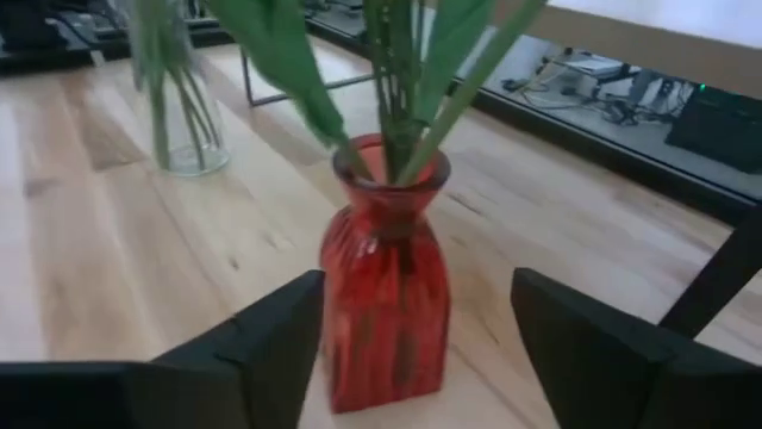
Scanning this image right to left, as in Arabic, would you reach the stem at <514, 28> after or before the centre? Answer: Before
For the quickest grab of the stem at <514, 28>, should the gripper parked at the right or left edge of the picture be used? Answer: Right
